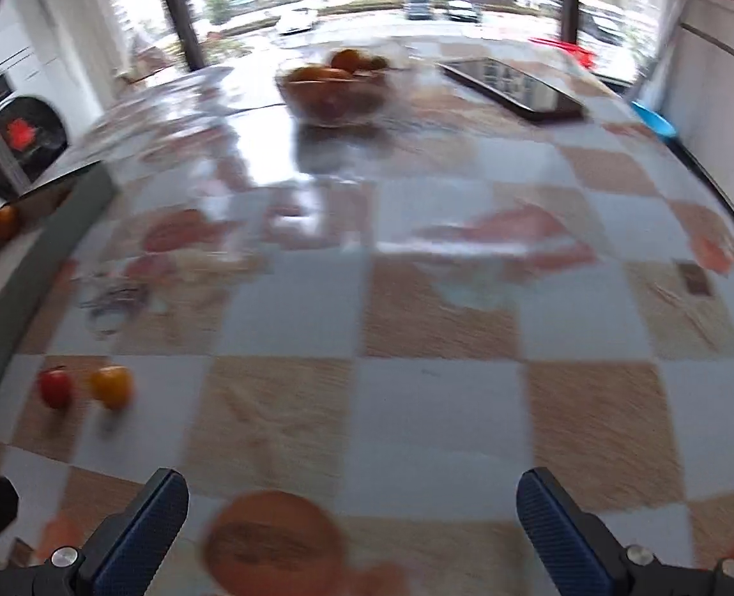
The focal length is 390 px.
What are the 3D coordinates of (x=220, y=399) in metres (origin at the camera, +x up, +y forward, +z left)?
(-0.040, 0.149, 0.060)

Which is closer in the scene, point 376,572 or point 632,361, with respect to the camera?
point 376,572

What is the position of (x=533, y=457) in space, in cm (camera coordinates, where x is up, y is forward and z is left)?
(-5.4, 12.1, -5.9)

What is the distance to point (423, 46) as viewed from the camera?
465 mm

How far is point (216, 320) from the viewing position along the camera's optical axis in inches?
7.00

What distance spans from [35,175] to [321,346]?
5.637ft

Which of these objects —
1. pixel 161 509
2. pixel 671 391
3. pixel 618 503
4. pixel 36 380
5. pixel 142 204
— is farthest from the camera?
pixel 142 204

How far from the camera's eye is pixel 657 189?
218 mm

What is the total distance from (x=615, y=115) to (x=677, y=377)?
29.3 cm

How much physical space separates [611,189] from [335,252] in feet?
0.611

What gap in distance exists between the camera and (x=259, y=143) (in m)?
0.302

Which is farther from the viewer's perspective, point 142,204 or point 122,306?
point 142,204

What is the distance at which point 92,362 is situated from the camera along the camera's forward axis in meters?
0.172

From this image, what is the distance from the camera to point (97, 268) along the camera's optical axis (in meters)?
0.227

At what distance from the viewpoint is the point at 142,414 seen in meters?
0.148

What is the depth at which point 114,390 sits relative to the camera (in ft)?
0.476

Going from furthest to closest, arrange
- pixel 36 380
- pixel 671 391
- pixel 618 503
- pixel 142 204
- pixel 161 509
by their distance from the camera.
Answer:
pixel 142 204 → pixel 36 380 → pixel 671 391 → pixel 618 503 → pixel 161 509

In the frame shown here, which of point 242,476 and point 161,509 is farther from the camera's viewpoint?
point 242,476

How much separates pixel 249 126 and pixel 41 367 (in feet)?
0.874

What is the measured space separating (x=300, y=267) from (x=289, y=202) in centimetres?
6.2

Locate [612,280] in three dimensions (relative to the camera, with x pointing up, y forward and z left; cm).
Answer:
(1.3, 16.9, -12.2)

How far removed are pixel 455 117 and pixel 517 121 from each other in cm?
5.1

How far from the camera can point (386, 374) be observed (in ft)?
0.492
